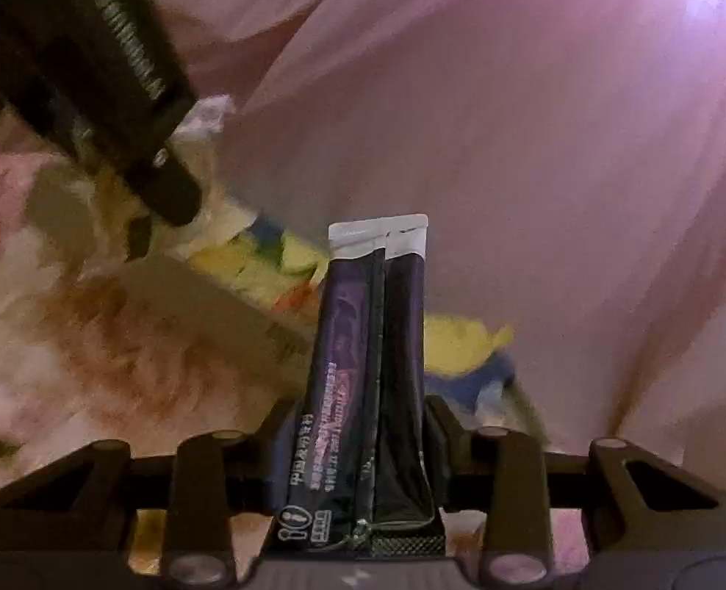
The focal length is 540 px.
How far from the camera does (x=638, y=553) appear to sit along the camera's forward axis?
56mm

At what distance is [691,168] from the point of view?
534 mm

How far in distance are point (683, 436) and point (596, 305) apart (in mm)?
238

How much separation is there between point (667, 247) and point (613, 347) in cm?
14.1

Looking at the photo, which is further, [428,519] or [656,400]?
[656,400]

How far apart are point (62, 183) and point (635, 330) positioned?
63.4 cm

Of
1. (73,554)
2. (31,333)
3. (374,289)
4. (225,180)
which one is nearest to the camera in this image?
(73,554)

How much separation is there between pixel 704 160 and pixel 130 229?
0.613 meters

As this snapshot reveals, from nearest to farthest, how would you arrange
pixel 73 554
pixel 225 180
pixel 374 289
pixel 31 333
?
pixel 73 554 → pixel 374 289 → pixel 31 333 → pixel 225 180

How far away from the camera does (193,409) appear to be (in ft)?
0.991

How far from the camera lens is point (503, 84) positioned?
543mm

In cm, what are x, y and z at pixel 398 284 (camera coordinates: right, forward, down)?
(1.1, 16.5, -0.3)

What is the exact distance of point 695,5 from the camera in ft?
1.508

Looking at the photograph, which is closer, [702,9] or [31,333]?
[31,333]

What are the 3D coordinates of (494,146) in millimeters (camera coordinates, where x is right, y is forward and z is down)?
(139, 546, -155)

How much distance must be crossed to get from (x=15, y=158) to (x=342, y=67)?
0.355 metres

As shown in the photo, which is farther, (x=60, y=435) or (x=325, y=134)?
(x=325, y=134)

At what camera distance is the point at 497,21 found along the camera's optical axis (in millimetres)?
549

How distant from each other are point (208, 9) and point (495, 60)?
31.0cm

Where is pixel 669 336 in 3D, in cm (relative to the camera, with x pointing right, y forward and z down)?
(38.3, 60.4, 5.3)

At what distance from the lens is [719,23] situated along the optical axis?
0.457m

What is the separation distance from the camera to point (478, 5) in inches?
21.86

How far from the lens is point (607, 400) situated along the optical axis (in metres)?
0.631
